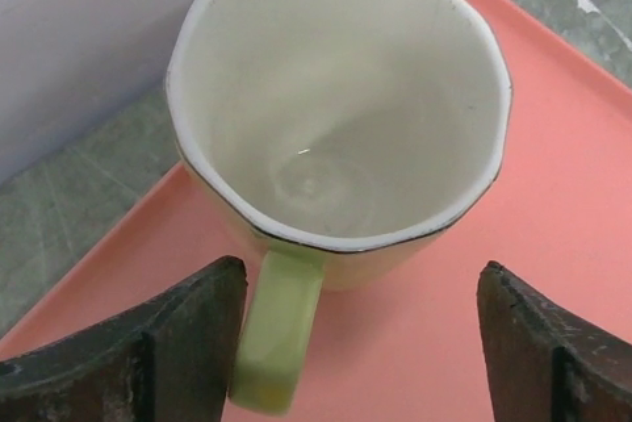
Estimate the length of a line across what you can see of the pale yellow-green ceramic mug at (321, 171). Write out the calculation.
Actual size ≈ 7.0 cm
Edge pixels: (213, 195), (505, 133)
Size in pixels = √((505 − 213)² + (195 − 133)²) = 299 px
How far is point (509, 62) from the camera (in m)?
0.28
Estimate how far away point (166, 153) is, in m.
0.24
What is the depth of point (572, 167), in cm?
26.4
